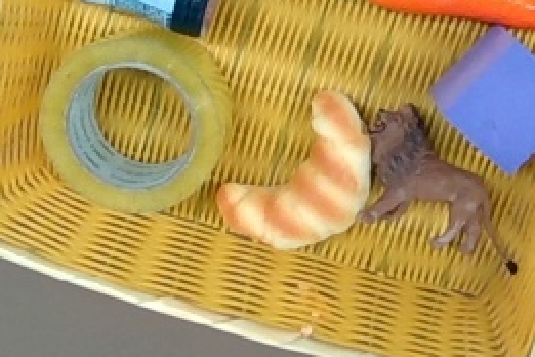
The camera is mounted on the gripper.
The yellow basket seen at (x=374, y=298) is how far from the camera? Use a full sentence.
The distance between the lens and the yellow basket seen at (x=374, y=298) is 53.6 centimeters.

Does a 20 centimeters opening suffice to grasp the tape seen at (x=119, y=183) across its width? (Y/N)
Y

